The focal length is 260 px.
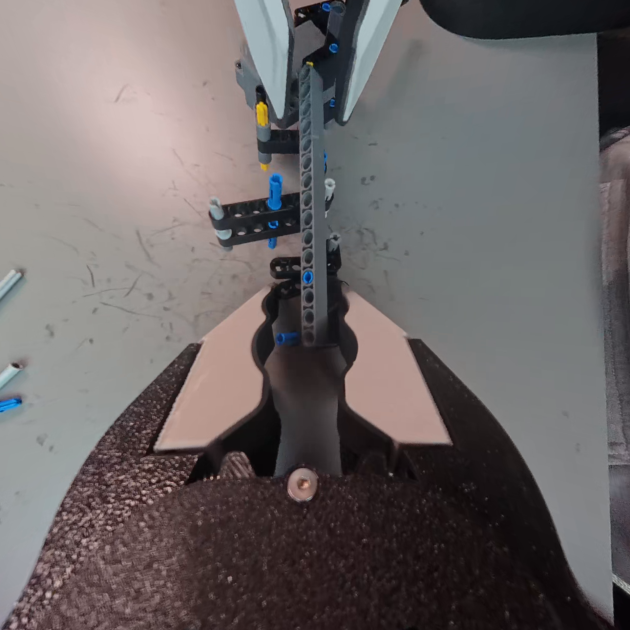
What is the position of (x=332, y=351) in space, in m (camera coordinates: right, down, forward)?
(0.010, 0.021, 0.150)

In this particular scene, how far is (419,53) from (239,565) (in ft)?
0.930

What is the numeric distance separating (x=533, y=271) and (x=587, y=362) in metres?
0.061

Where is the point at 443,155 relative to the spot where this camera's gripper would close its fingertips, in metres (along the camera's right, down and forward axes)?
(0.086, -0.092, 0.023)

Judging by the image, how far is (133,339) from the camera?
147mm

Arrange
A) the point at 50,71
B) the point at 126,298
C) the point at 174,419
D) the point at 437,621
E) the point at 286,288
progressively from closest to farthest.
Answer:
1. the point at 437,621
2. the point at 174,419
3. the point at 286,288
4. the point at 126,298
5. the point at 50,71

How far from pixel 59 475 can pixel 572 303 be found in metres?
0.300

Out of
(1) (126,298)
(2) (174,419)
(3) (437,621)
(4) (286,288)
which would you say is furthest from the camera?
(1) (126,298)

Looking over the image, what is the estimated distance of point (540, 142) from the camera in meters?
0.180

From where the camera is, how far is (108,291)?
5.93 inches

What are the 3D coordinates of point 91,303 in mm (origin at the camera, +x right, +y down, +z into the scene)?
(-126, -6, 149)

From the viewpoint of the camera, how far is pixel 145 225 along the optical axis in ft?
0.520

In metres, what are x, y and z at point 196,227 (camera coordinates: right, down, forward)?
(-0.072, -0.053, 0.160)

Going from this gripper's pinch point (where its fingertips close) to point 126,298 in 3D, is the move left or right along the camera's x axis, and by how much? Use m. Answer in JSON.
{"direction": "left", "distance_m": 0.107}

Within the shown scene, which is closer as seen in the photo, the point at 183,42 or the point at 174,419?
the point at 174,419

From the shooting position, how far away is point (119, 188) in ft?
0.531

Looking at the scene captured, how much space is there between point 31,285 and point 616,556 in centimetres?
36.4

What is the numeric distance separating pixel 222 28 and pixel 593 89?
268mm

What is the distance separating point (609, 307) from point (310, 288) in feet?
0.611

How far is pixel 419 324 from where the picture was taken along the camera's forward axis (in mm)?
155

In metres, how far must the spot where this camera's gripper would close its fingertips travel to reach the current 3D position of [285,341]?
0.034

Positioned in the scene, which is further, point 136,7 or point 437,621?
point 136,7

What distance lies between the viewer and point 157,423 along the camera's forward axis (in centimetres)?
6.7

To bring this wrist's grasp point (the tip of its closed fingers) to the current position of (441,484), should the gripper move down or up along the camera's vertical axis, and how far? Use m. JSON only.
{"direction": "down", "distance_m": 0.050}

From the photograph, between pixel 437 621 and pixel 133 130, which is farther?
pixel 133 130

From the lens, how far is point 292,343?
0.144 m

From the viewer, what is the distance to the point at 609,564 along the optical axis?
0.446ft
